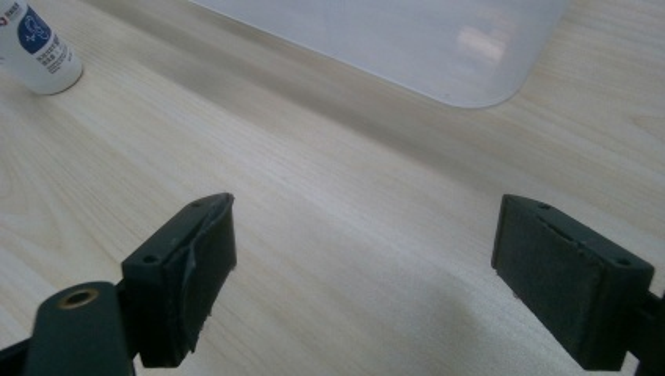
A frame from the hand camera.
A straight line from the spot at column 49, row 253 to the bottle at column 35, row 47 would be 10.6 cm long.
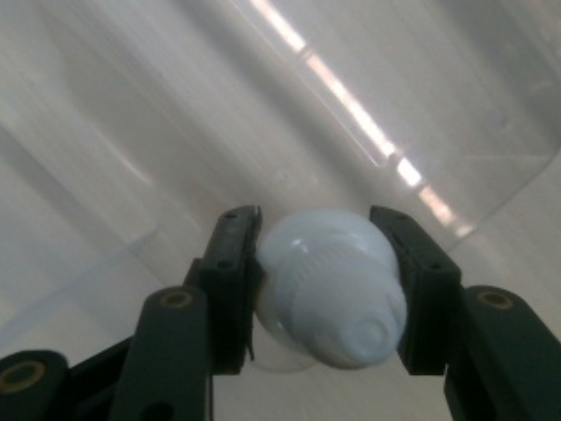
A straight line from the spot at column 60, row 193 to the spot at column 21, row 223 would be 2.2 cm long.
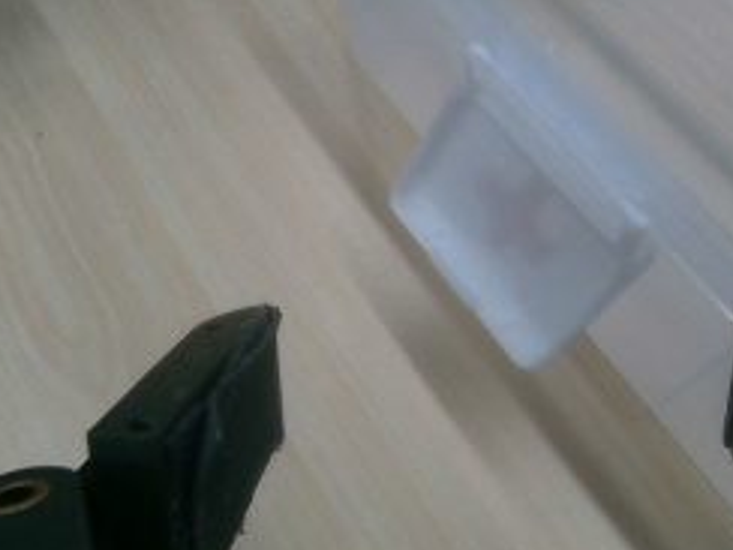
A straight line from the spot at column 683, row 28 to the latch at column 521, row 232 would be 17.1 cm long.
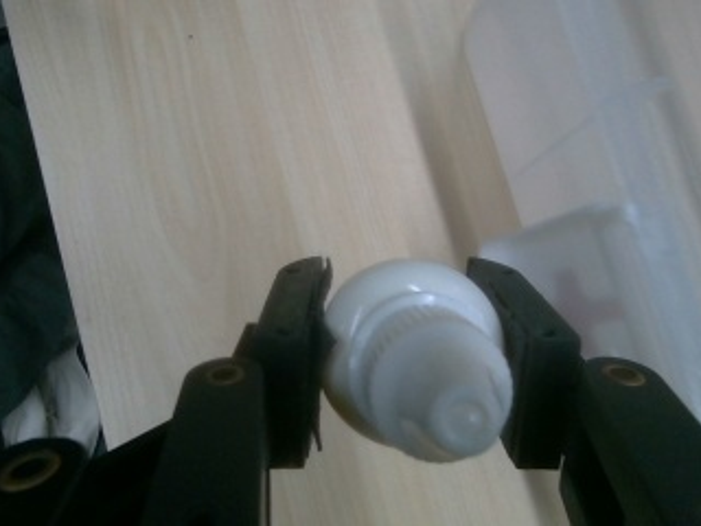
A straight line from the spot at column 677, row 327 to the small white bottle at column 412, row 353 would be 21.4 cm long.
